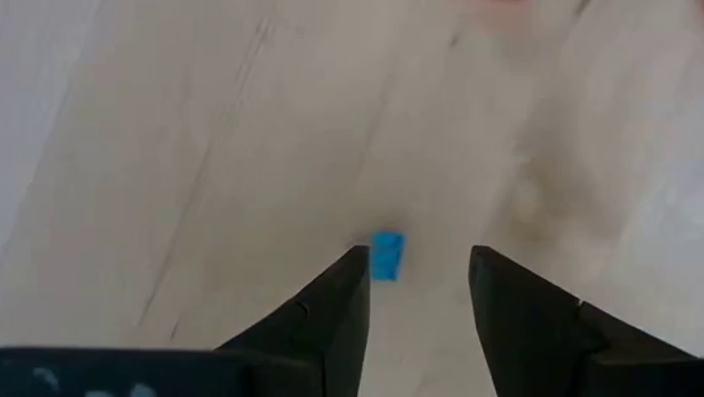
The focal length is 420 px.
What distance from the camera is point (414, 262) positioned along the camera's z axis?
0.476 ft

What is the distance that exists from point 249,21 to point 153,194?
0.214 feet

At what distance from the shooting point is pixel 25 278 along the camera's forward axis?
0.456 ft

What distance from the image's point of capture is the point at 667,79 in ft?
0.474

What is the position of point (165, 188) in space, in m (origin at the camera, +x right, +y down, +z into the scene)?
(-0.061, -0.003, 0.139)

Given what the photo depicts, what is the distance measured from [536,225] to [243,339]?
11.8 cm

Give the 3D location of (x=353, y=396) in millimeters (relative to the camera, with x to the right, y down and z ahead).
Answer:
(0, 40, 85)

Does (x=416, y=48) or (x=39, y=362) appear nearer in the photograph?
(x=39, y=362)

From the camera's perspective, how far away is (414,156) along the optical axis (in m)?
0.142

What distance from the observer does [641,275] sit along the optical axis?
0.150 meters

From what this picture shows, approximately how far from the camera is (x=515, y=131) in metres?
0.143

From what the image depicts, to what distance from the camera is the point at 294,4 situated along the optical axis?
13.7 cm

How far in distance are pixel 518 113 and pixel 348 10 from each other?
0.224ft

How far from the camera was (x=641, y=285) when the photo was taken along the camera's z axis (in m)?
0.150

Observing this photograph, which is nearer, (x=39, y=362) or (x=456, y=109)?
(x=39, y=362)

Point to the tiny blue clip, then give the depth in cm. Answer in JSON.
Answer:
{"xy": [388, 255], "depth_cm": 14.4}

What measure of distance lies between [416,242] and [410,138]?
0.119 feet
